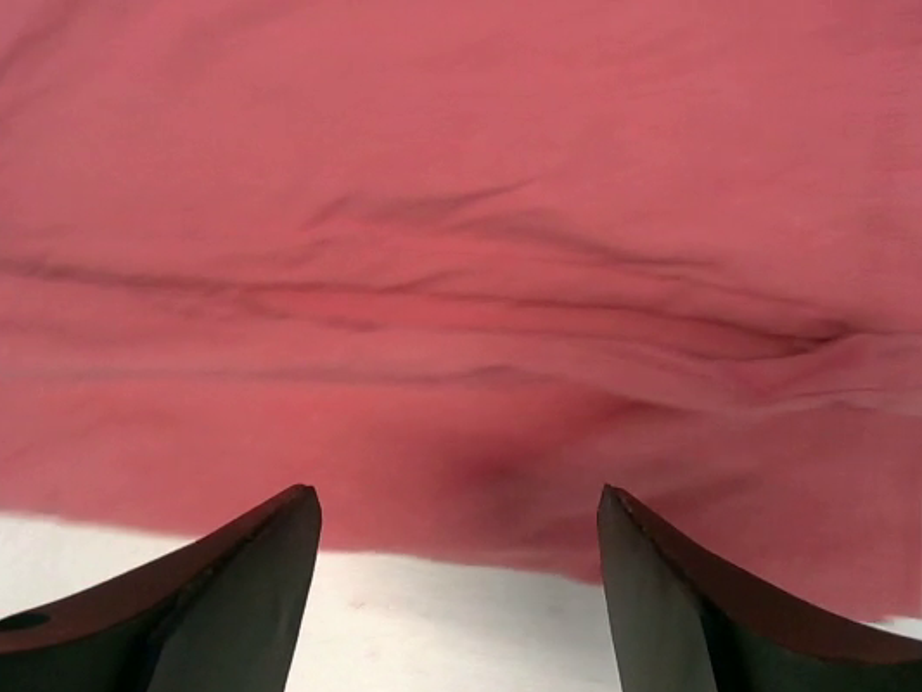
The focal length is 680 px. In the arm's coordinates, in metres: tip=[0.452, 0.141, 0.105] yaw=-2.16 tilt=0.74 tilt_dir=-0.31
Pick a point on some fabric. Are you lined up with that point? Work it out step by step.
Fabric: at (457, 267)
Going straight down, the gripper lands at: (531, 428)
Offset right in the picture ~ -0.027 m
Offset up in the picture ~ 0.054 m
Picture right, in the arm's axes = (cos(yaw), sin(yaw)) = (cos(-2.16), sin(-2.16)) = (-0.556, -0.831)
Picture up, in the arm's axes = (-sin(yaw), cos(yaw)) = (0.831, -0.556)
Move = offset right * picture right + offset up * picture up = -0.027 * (-0.556, -0.831) + 0.054 * (0.831, -0.556) = (0.060, -0.008) m
Target = tip + move = (0.452, 0.141) + (0.060, -0.008) = (0.512, 0.133) m
Distance to move = sqrt(0.060**2 + (-0.008)**2) = 0.061 m
Lined up (within 0.02 m)? 0.061 >= 0.02, so no
